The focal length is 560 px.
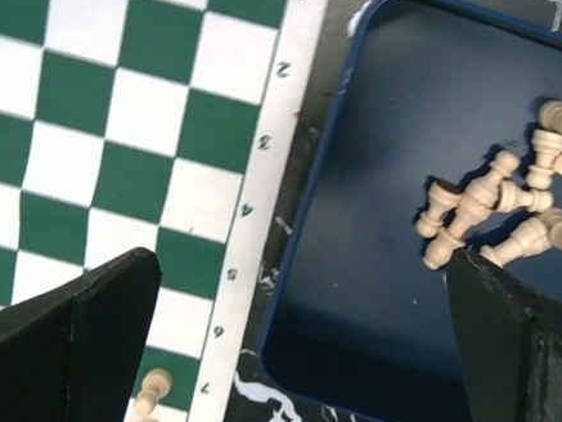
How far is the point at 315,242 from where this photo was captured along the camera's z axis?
0.292m

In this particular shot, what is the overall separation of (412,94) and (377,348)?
138mm

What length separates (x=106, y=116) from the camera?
28.7 cm

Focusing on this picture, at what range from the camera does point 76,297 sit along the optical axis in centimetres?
10.9

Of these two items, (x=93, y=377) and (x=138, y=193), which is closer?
(x=93, y=377)

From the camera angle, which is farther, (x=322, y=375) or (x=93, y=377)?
(x=322, y=375)

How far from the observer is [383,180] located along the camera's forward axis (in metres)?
0.279

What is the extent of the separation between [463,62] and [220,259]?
0.159 m

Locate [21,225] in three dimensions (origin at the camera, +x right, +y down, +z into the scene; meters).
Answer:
(-0.138, 0.008, 0.310)

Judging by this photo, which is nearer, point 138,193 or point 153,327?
point 138,193

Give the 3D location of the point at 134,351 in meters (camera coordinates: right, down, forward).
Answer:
(-0.033, 0.032, 0.131)

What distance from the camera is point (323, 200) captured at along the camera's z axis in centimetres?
28.5

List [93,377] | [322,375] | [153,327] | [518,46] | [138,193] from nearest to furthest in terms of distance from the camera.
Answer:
[93,377], [518,46], [322,375], [138,193], [153,327]

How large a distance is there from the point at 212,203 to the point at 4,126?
0.113 metres

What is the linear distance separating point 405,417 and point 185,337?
128 mm

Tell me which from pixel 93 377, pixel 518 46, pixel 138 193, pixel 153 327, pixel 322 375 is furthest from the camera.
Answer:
pixel 153 327

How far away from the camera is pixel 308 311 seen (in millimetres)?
304

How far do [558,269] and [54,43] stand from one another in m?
0.279

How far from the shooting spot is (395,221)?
0.285 m

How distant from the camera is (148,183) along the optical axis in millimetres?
294

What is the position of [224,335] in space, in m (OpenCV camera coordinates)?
(-0.031, 0.069, 0.316)

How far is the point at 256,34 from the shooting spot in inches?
10.50

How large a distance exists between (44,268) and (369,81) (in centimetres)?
20.1
